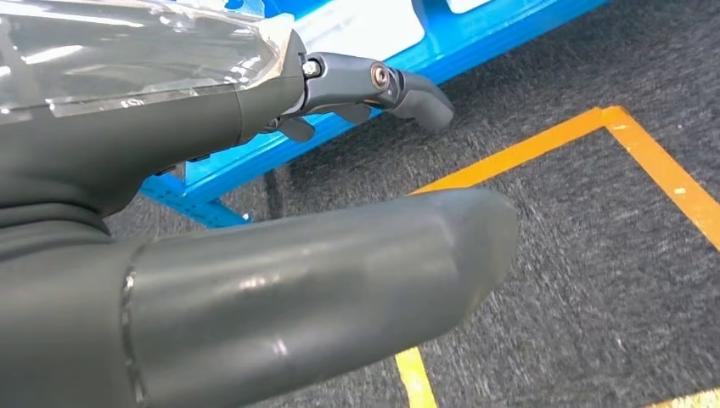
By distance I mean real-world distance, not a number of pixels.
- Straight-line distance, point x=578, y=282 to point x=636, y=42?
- 32.2 centimetres
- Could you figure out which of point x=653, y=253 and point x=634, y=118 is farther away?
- point x=634, y=118
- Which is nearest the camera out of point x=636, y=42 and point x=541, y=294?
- point x=541, y=294
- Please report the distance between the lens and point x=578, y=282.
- 38.3 centimetres
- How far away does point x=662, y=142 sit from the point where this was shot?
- 41.3 centimetres
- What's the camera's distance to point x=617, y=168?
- 41.0 centimetres
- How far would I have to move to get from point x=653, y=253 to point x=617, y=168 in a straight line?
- 10.0 centimetres
